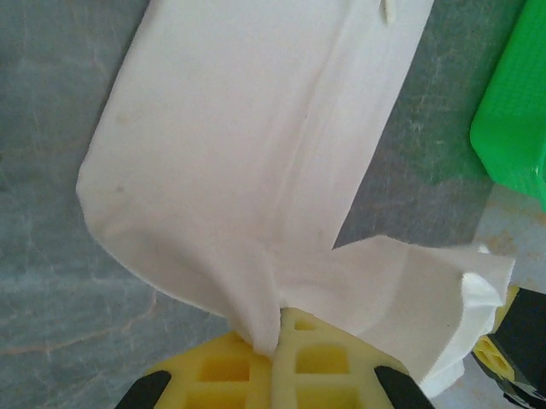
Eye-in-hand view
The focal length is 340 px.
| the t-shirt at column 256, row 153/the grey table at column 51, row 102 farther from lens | The t-shirt. |
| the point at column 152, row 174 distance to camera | 7.5 in. |
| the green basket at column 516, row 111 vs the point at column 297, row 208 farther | The green basket at column 516, row 111. |
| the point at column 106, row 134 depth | 6.7 in. |
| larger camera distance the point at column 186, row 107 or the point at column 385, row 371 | The point at column 186, row 107. |
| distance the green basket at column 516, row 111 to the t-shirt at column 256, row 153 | 14.5 in. |
